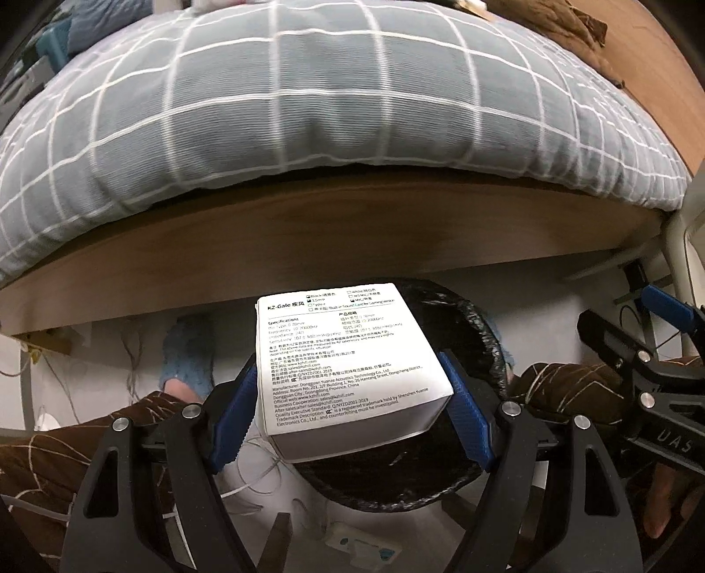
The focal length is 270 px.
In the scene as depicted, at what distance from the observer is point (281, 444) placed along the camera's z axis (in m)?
0.083

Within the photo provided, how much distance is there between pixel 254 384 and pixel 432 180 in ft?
0.527

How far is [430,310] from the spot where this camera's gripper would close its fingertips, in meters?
0.214

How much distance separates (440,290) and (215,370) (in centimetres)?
46.1

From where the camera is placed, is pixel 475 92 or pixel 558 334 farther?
pixel 558 334

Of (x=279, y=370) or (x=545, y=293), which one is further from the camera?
(x=545, y=293)

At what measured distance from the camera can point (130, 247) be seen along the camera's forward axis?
15.6cm

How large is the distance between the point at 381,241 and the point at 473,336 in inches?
7.07

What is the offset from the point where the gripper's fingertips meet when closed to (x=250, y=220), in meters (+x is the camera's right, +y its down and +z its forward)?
(-0.067, -0.082, 0.041)

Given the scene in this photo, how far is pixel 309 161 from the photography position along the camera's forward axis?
0.117 metres

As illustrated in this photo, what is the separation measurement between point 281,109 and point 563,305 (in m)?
0.842

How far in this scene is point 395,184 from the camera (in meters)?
0.166

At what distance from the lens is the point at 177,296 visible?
260 mm

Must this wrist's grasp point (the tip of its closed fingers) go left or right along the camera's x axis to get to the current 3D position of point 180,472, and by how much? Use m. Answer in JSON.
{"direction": "left", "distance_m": 0.042}

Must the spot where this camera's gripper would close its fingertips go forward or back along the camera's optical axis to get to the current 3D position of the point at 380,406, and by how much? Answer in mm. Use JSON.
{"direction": "back", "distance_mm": 45}

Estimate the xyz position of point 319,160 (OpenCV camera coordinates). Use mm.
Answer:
(-15, -62, 119)

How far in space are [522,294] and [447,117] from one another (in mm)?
654

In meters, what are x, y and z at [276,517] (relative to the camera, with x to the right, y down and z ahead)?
(-0.152, 0.475, 0.402)

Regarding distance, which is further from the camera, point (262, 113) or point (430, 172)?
point (430, 172)

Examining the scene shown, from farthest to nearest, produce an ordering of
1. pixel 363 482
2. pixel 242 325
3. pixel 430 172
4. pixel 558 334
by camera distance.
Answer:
pixel 558 334 > pixel 242 325 > pixel 363 482 > pixel 430 172

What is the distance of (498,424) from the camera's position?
0.067 meters

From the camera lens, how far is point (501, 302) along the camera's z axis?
59.4 cm

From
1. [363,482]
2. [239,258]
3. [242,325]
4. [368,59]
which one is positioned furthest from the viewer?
[242,325]

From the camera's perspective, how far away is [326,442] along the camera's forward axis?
8.9 centimetres

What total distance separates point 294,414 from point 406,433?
0.053 meters

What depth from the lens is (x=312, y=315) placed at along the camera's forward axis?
0.383ft

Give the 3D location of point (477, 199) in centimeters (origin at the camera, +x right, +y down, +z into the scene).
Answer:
(10.2, -7.2, 19.0)
